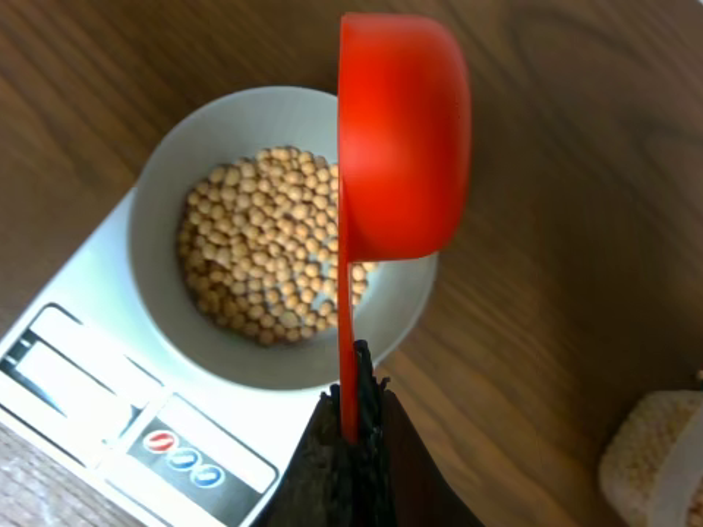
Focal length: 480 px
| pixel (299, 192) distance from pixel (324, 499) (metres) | 0.171 |
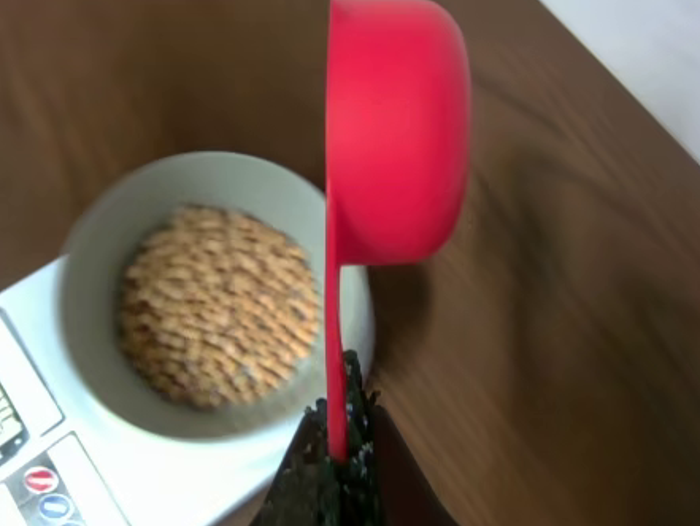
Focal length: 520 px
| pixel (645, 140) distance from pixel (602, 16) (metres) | 0.089 |
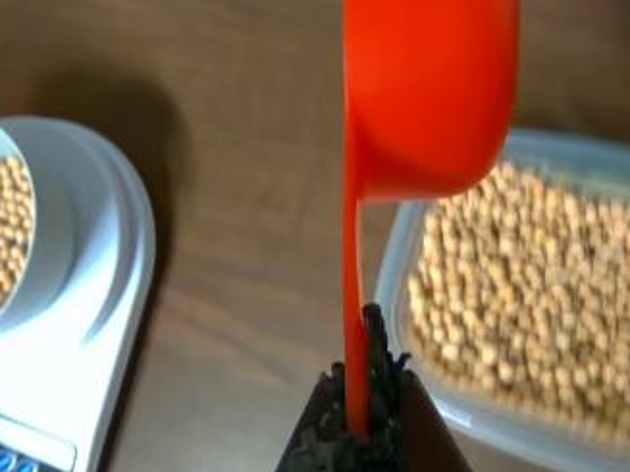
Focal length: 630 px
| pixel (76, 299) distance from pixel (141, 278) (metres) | 0.034 |
